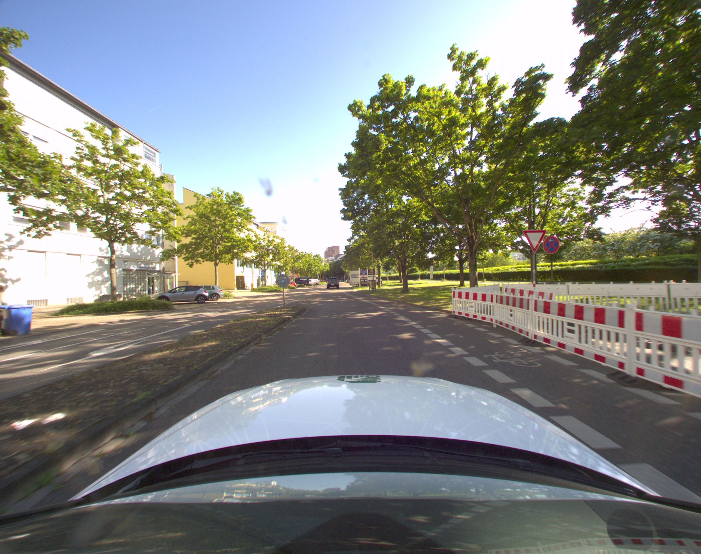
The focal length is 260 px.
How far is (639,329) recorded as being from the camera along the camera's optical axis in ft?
11.7

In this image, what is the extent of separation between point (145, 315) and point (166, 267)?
19.3m

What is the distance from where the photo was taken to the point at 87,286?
815 inches

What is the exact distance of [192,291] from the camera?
69.2ft

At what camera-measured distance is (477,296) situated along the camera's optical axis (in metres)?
8.79

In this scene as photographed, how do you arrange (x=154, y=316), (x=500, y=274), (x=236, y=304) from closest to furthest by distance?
(x=154, y=316)
(x=236, y=304)
(x=500, y=274)

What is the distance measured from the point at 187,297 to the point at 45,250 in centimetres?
906

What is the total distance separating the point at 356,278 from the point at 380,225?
28.1 meters

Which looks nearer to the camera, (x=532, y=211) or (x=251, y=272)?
(x=532, y=211)

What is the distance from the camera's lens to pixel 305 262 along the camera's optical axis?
64.2 metres

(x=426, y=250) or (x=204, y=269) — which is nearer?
(x=426, y=250)

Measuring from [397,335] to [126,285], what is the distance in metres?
28.5

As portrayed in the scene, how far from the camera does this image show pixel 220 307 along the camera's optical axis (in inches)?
714

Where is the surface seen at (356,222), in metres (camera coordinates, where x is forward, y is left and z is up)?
(24.10, -0.12, 4.83)

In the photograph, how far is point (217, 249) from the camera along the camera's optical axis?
27.2 metres

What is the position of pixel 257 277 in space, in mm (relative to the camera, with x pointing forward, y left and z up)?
(56951, 21201, -340)

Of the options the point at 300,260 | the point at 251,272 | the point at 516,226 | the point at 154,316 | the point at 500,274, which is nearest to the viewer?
the point at 154,316

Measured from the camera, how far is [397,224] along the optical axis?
2411cm

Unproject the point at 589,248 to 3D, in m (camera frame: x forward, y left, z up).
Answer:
(45.51, -40.64, 4.65)

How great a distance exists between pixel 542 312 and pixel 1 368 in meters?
11.2

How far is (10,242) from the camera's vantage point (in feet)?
52.7

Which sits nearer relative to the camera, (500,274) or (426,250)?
(426,250)

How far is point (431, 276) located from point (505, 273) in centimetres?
2143
